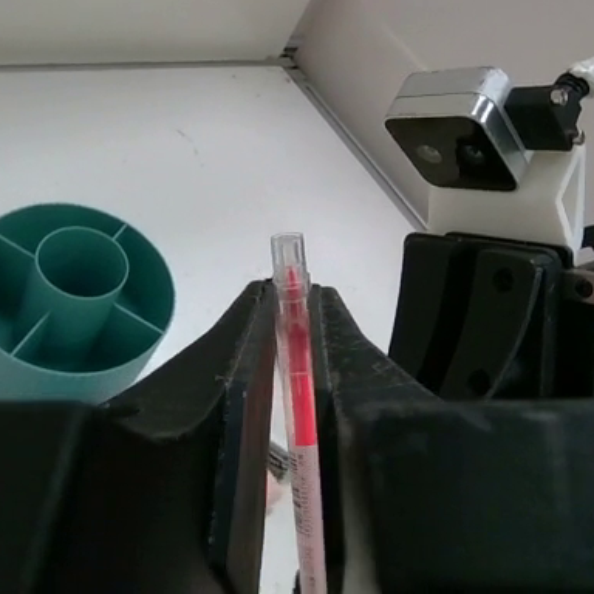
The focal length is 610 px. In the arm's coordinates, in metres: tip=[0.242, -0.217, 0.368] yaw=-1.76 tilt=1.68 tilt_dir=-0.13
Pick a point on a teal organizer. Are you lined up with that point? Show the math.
Teal organizer: at (64, 300)
Spot straight below the gripper: (294, 297)
Offset right in the image ≈ -0.051 m
Offset up in the image ≈ 0.158 m
Image right, in the arm's axes = (cos(yaw), sin(yaw)) = (cos(-1.76), sin(-1.76)) = (-0.188, -0.982)
Image up, in the arm's axes = (-sin(yaw), cos(yaw)) = (0.982, -0.188)
Move = offset right × image right + offset up × image up = -0.051 × (-0.188, -0.982) + 0.158 × (0.982, -0.188) = (0.165, 0.020) m
Goal = tip + move = (0.242, -0.217) + (0.165, 0.020) = (0.407, -0.197) m
Distance to move = √(0.165² + 0.020²) = 0.166 m
Lined up (within 0.02 m)? 0.166 ≥ 0.02, so no
